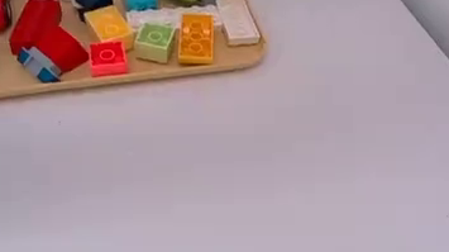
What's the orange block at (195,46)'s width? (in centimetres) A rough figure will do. 3 centimetres
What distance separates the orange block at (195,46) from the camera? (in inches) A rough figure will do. 19 inches
